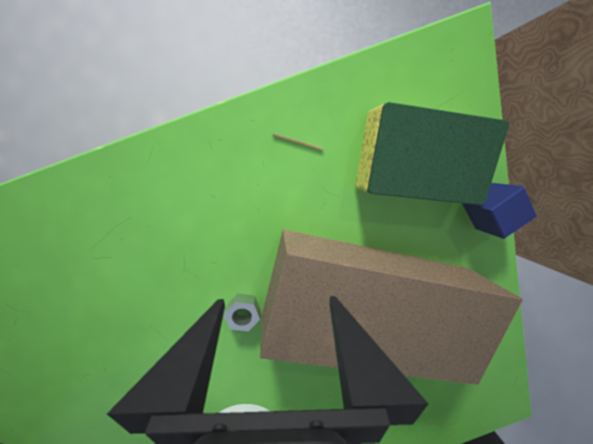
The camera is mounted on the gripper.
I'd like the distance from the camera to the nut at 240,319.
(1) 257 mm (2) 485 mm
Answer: (1) 257 mm
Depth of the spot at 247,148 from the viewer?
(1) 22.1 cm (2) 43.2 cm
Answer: (1) 22.1 cm
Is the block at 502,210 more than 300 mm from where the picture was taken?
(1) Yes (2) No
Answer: (2) No
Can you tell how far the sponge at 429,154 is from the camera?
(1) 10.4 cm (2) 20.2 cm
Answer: (2) 20.2 cm
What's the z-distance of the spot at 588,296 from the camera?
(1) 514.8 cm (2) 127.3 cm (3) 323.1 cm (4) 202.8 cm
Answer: (2) 127.3 cm
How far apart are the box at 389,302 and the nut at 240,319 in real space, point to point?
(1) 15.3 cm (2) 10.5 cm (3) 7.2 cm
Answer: (1) 15.3 cm
